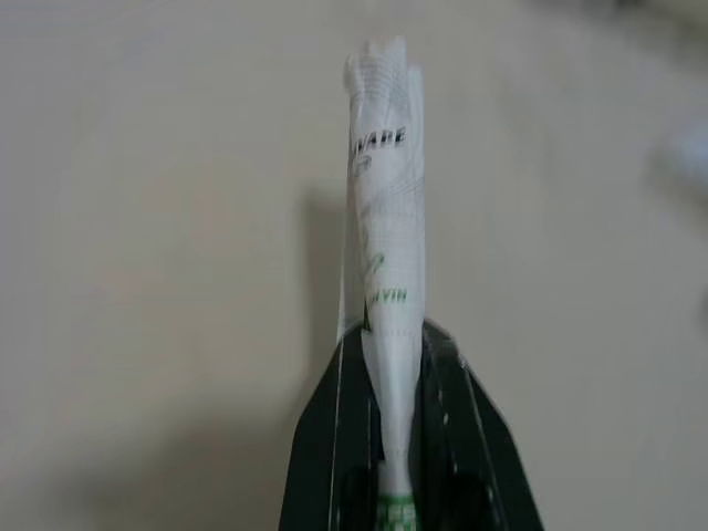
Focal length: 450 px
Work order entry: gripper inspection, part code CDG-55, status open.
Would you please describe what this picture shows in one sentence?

A dark two-jawed gripper holds a slim, white wrapper with black and green printing upright above a plain, pale surface that is out of focus.

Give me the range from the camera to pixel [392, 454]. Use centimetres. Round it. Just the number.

7

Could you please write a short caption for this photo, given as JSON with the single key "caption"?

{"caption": "A gripper holding a white printed wrapper over a pale surface"}

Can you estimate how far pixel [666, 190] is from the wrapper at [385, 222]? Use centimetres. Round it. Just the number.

23

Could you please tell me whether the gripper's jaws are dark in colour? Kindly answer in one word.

Yes

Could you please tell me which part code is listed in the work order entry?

The part code listed is CDG-55.

